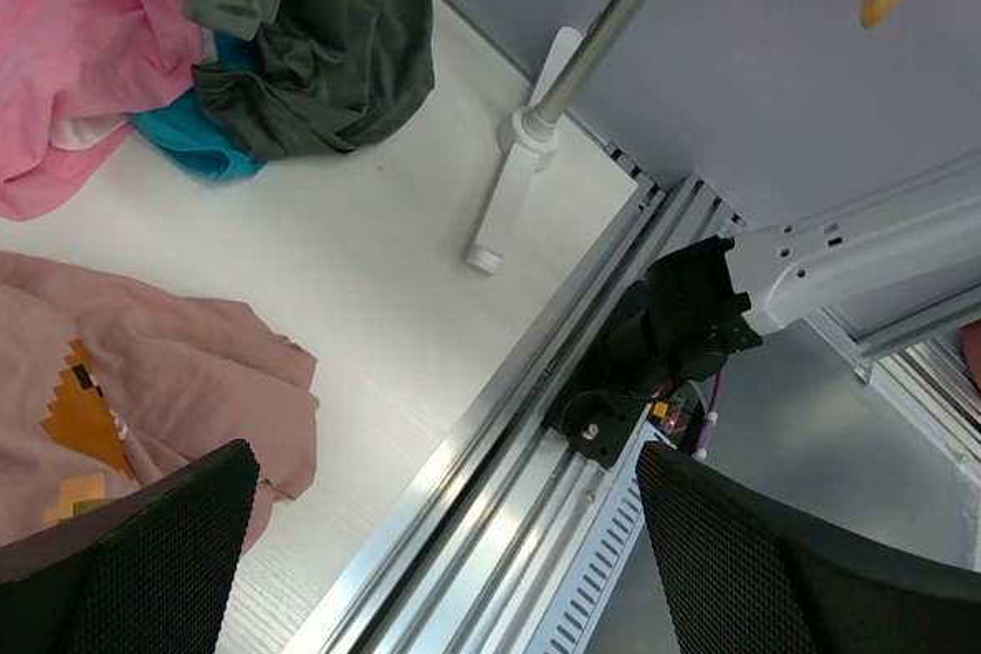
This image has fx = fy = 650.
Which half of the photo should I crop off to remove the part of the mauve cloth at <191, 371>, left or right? left
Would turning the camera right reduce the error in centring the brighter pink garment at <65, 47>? no
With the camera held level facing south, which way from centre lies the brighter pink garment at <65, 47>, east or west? east
